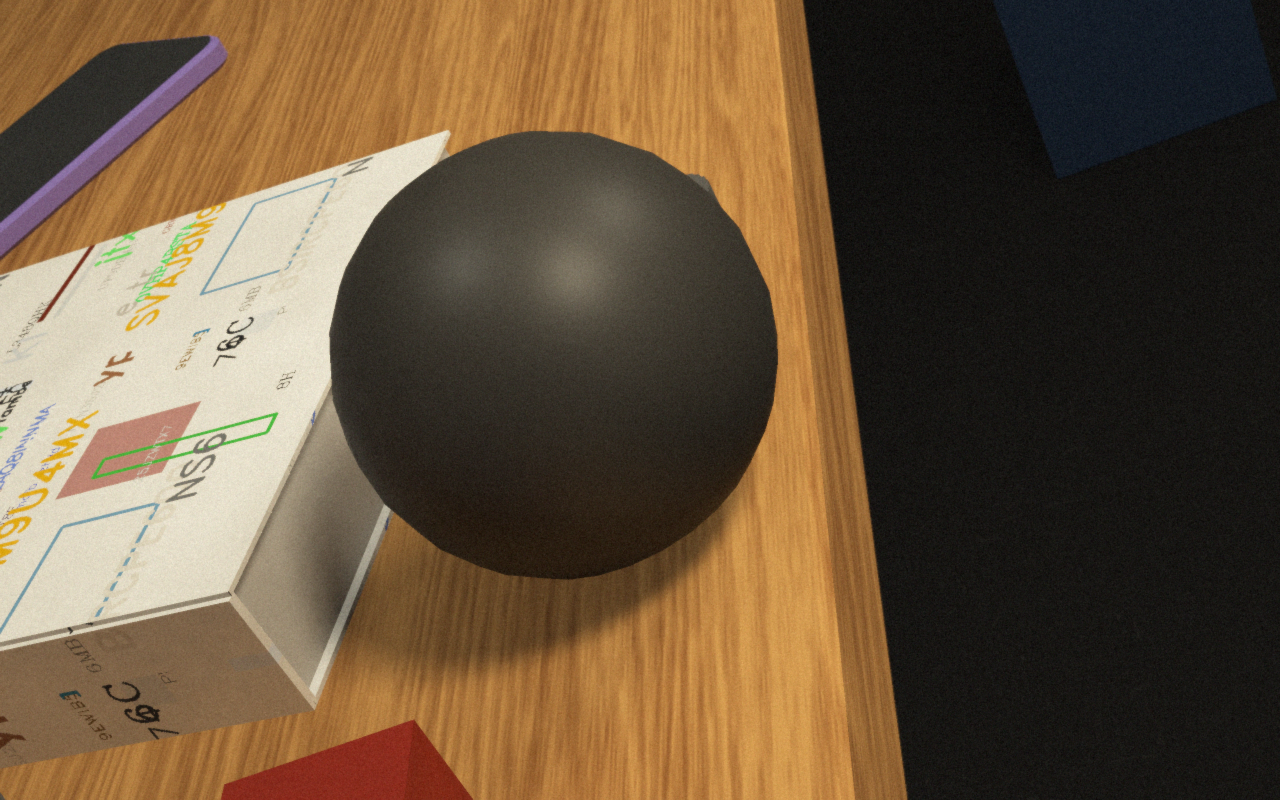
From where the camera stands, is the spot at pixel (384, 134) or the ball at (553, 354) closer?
the ball at (553, 354)

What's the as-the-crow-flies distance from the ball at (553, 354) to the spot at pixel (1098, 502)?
1388 mm

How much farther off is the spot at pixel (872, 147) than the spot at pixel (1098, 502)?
635 mm

